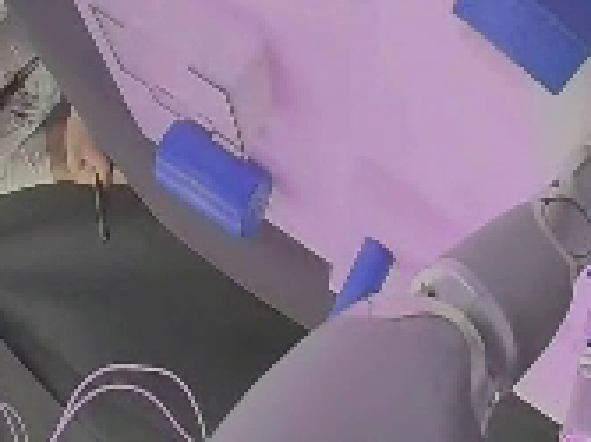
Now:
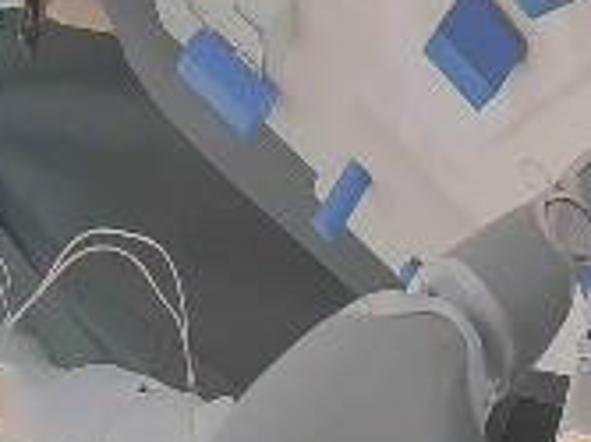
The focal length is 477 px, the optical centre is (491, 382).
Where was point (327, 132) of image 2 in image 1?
[335, 212]
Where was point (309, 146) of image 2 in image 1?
[317, 235]
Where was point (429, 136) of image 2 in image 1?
[466, 181]
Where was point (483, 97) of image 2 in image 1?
[564, 69]
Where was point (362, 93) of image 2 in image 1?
[369, 147]
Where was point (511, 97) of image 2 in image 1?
out of view
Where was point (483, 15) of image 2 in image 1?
out of view
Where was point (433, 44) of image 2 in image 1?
out of view
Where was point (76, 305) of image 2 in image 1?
out of view
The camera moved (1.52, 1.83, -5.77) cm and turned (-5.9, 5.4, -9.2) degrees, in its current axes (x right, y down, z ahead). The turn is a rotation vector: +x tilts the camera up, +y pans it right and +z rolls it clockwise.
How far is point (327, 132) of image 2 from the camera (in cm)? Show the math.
Same point in image 1: (335, 212)
Lens distortion: too large to triangulate
Depth ≈ 26.9 cm
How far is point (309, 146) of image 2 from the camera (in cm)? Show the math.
Same point in image 1: (317, 235)
Lens distortion: too large to triangulate
Depth ≈ 30.9 cm
